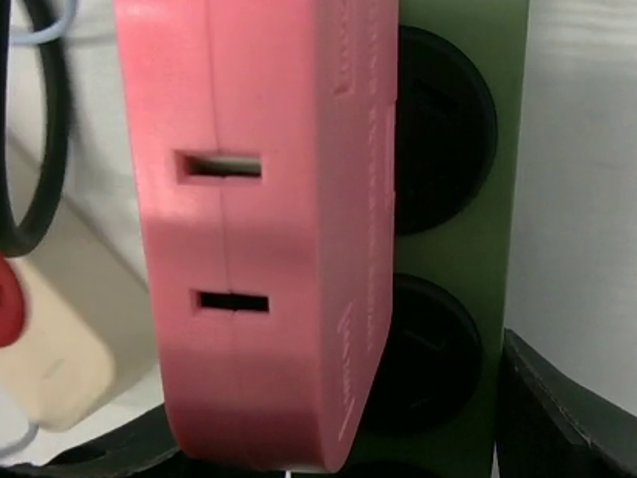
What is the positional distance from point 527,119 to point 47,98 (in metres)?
0.144

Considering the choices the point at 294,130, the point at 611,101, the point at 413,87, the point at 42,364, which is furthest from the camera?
the point at 42,364

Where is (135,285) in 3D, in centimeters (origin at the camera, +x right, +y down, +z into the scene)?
(-5.8, 1.5, 20.2)

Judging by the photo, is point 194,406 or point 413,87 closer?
point 194,406

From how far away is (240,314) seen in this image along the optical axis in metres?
0.071

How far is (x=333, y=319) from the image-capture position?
0.074 metres

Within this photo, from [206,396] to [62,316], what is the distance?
0.404 ft

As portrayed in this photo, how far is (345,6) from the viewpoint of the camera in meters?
0.069

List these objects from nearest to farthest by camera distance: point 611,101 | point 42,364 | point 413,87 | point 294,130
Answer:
1. point 294,130
2. point 413,87
3. point 611,101
4. point 42,364

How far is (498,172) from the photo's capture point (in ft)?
0.350

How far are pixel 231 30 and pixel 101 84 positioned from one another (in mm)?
146

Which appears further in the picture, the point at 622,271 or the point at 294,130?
the point at 622,271

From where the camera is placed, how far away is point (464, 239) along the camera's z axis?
111 mm

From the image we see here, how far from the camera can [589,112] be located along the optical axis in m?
0.141

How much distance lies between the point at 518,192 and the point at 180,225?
0.351 ft

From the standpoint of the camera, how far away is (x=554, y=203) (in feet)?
0.490

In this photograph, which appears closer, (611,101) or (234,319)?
(234,319)

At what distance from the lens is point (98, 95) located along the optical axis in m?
0.196

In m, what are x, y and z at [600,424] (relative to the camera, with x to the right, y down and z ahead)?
(0.040, 0.026, 0.081)

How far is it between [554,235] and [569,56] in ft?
0.145

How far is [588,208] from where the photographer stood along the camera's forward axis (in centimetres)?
14.6

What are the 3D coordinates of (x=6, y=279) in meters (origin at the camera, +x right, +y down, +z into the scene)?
(-0.088, 0.012, 0.184)

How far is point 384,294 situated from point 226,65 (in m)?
0.048
